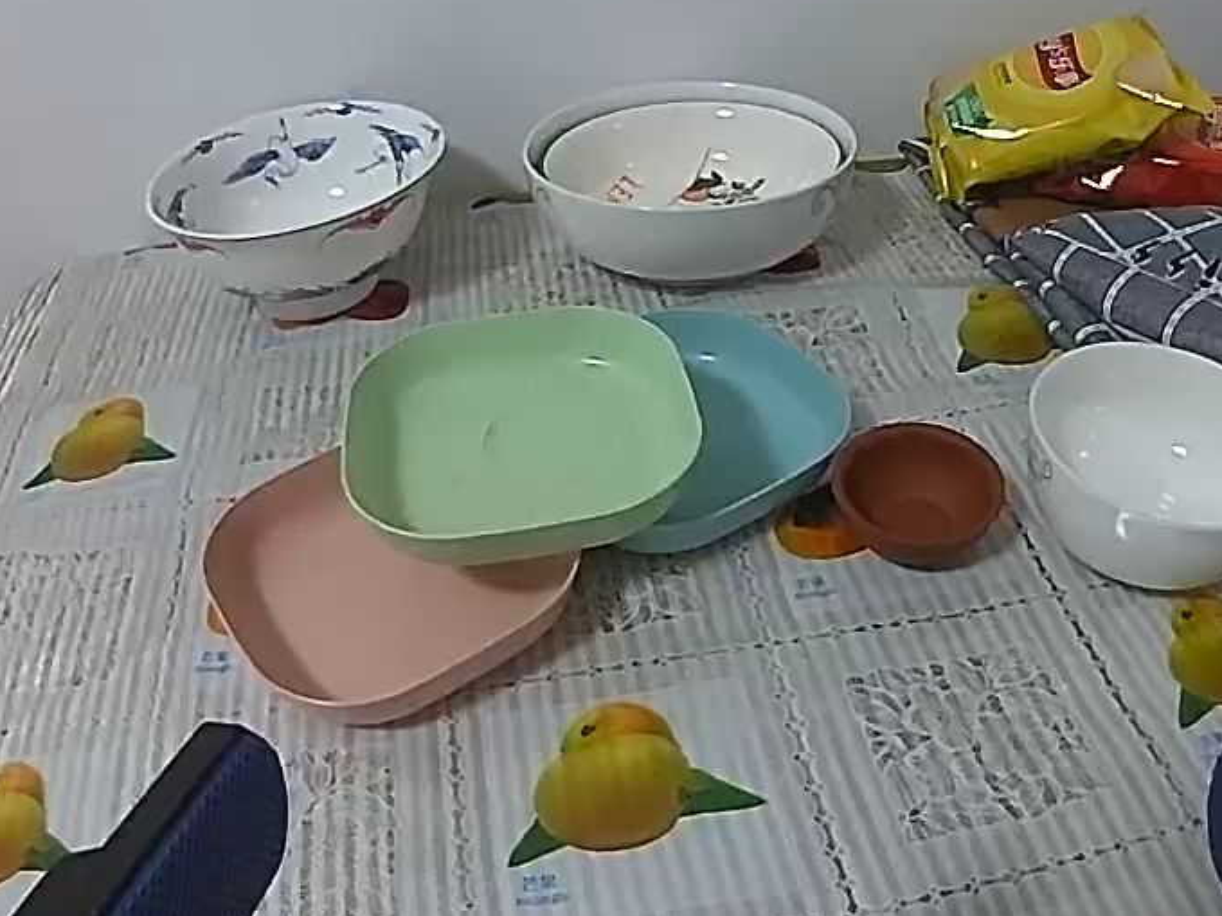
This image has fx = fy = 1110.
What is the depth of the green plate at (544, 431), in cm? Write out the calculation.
True span ~ 14.6 cm
Opposite edges: (342, 460), (698, 410)
Span in pixels = sqrt((698 - 342)**2 + (460 - 410)**2) = 359 px
Distance from the camera = focal length * true span / span in pixels = 1110 * 14.6 / 359 = 45.1 cm
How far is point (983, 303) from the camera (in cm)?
61.2
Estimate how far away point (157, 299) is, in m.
0.620
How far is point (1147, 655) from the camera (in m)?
0.415
